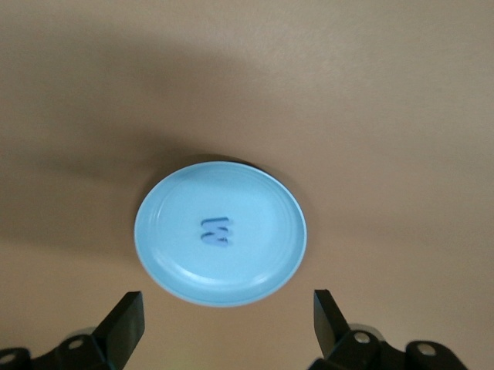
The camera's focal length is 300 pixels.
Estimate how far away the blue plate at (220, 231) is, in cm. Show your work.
True size ~ 19.5 cm
Edge pixels: (134, 234), (306, 234)
Size in pixels = 306 - 134 = 172 px
Distance = focal length * true size / size in pixels = 300 * 19.5 / 172 = 34.0 cm
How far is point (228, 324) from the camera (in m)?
0.434
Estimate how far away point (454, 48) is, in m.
0.292
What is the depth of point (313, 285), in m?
0.409
